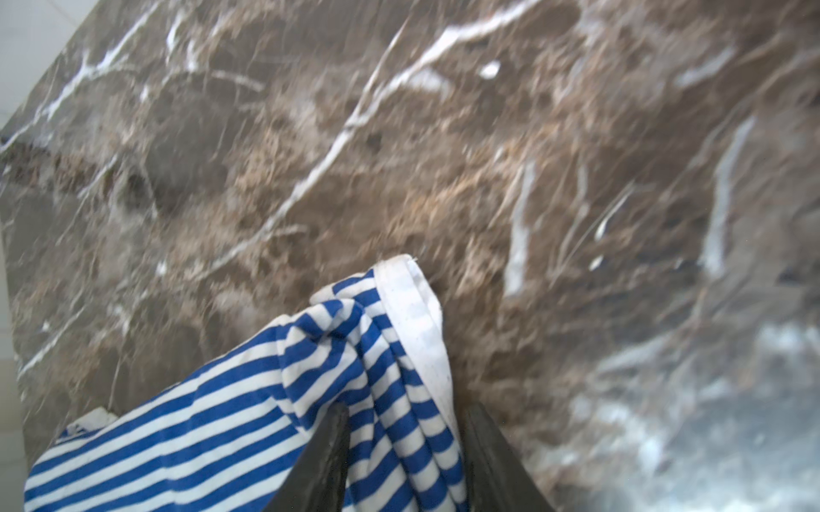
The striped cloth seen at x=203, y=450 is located 77 millimeters from the end effector's fingertips.
